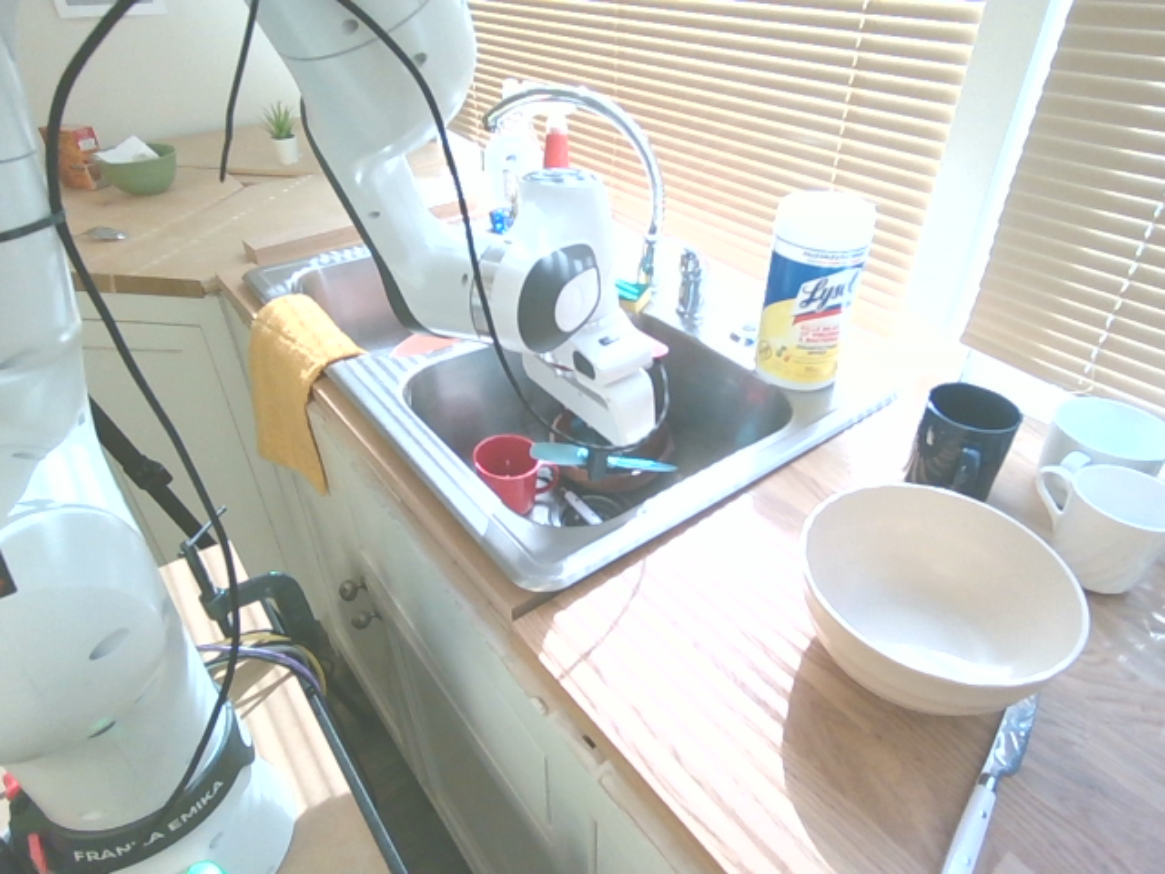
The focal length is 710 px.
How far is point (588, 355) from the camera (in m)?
0.668
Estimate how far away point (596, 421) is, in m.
0.739
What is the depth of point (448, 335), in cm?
63.5
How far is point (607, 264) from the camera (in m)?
0.656
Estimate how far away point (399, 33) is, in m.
0.378
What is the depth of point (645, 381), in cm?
68.7
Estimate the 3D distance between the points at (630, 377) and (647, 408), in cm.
3.6
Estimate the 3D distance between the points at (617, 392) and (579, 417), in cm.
13.2
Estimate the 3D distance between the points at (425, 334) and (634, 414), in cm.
21.0
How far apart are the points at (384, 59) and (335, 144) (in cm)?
9.7
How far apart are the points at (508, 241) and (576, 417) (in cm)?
25.6
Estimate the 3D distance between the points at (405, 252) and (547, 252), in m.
0.120
